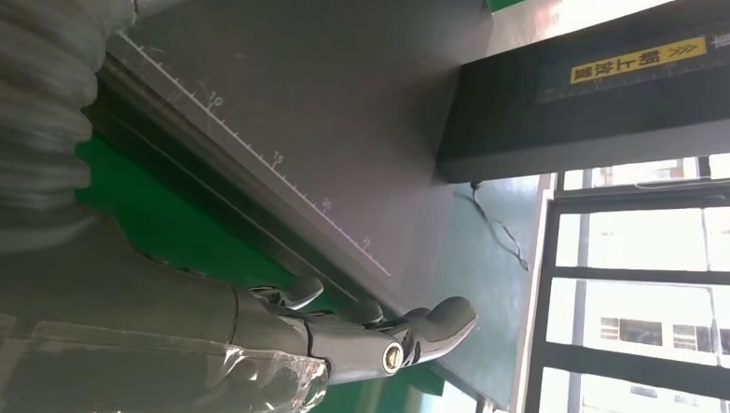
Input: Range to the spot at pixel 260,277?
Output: 33.5 centimeters.
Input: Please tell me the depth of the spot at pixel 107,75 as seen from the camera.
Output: 17.8 centimeters.
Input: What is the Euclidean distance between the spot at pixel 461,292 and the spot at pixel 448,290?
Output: 3.3 centimeters.
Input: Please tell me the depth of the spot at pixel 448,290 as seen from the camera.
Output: 46.5 centimeters.
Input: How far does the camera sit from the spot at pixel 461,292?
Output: 48.9 centimeters.
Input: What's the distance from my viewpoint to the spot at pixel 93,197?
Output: 24.9 centimeters.
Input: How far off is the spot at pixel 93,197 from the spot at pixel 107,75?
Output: 10.4 centimeters.
